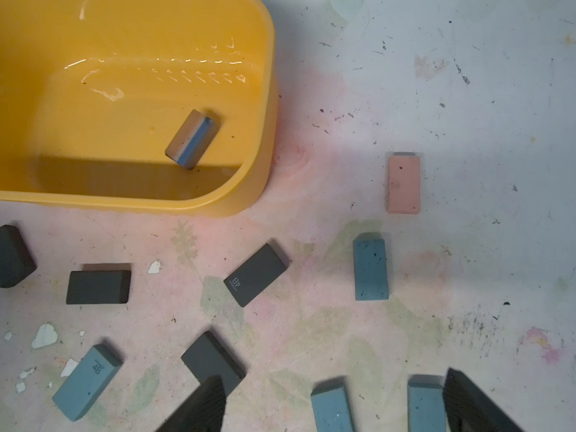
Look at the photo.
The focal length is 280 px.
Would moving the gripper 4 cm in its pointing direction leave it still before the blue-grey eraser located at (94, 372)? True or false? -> true
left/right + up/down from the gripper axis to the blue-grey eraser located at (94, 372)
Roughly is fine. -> 18 cm left, 10 cm down
